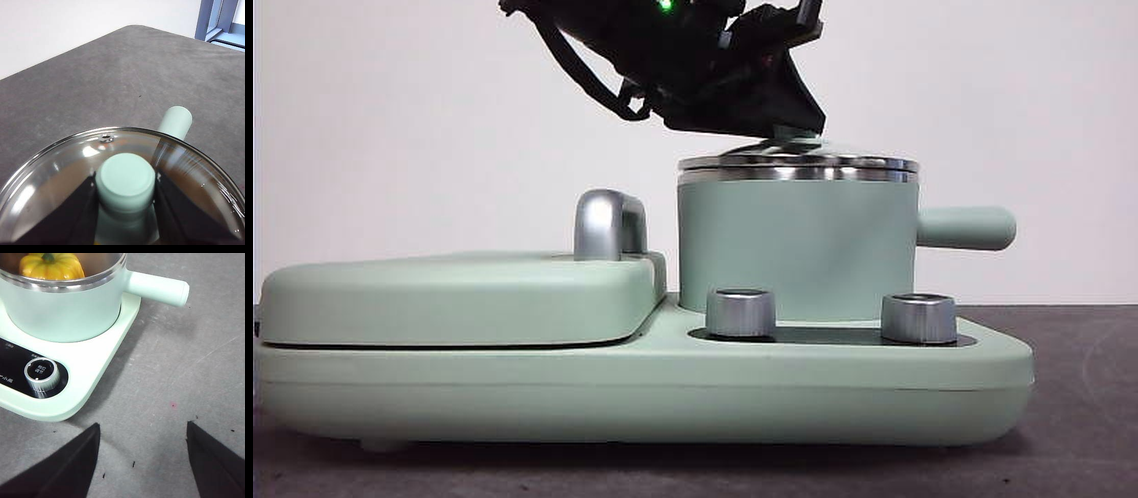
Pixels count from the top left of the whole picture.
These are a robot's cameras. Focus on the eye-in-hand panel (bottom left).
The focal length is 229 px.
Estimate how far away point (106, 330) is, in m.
0.32
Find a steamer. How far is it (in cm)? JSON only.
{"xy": [61, 314], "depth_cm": 25.4}
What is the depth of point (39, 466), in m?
0.08
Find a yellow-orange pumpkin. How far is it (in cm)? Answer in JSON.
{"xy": [52, 266], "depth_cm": 28.8}
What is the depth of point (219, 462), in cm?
8.1
